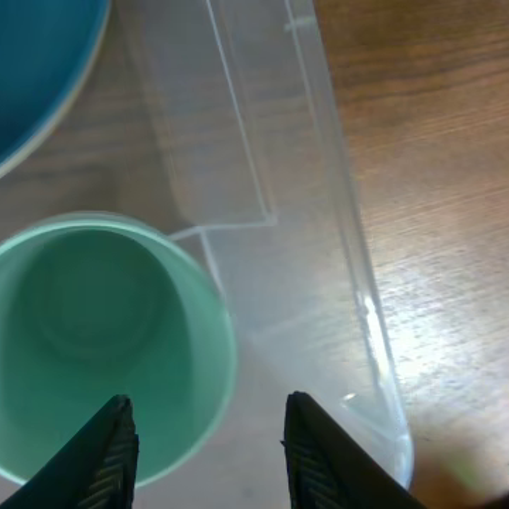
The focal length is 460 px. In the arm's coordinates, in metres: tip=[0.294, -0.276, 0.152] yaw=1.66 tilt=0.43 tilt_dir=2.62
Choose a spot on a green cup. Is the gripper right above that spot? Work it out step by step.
Green cup: at (86, 317)
Where the gripper would land: (143, 296)
Gap right in the picture ≈ -0.026 m
Gap up in the picture ≈ -0.010 m
Picture right, in the arm's axes = (cos(yaw), sin(yaw)) = (cos(1.66), sin(1.66)) = (-0.089, 0.996)
Picture up, in the arm's axes = (-sin(yaw), cos(yaw)) = (-0.996, -0.089)
Move = gap right * picture right + gap up * picture up = -0.026 * (-0.089, 0.996) + (-0.010) * (-0.996, -0.089) = (0.012, -0.025) m
Target = tip + move = (0.294, -0.276) + (0.012, -0.025) = (0.306, -0.301) m
Length of the move = sqrt(0.012^2 + (-0.025)^2) = 0.028 m
Lined up (within 0.02 m)? 0.028 >= 0.02, so no
